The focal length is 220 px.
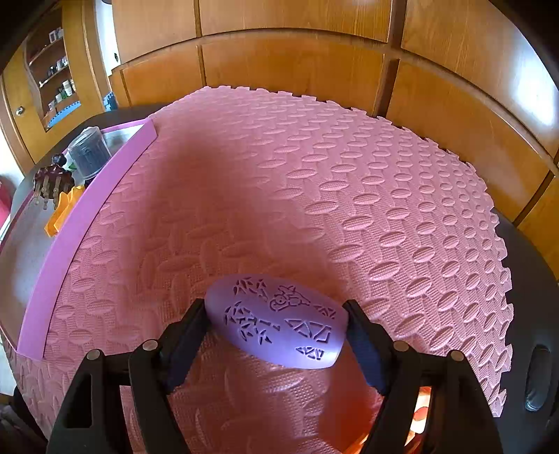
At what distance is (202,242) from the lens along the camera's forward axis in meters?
0.15

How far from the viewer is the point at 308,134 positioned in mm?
231

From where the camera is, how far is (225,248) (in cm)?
14.4

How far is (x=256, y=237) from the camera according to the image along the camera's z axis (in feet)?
0.49

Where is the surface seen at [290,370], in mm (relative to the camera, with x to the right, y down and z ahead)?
(8, 69, 103)

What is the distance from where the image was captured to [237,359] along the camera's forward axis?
0.345 ft

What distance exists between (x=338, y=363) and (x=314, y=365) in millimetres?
24

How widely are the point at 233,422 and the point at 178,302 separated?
8.0 centimetres

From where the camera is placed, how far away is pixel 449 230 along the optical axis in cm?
15.9

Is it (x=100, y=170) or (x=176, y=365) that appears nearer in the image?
(x=176, y=365)

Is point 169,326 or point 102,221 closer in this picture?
point 169,326

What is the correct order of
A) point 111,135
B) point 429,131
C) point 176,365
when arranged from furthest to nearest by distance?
point 429,131
point 111,135
point 176,365

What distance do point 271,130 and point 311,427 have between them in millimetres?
281

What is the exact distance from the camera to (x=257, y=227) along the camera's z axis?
155 millimetres

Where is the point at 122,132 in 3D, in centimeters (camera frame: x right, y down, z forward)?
(-21.8, -15.8, 21.8)

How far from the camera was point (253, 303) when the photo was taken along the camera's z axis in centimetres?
9.6

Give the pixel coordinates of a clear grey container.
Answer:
[89, 154]

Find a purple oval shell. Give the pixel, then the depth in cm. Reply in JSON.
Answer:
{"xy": [276, 328], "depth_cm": 9.0}

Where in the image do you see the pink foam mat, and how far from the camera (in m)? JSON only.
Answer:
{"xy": [314, 196], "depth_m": 0.173}

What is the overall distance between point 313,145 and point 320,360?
20.9 cm
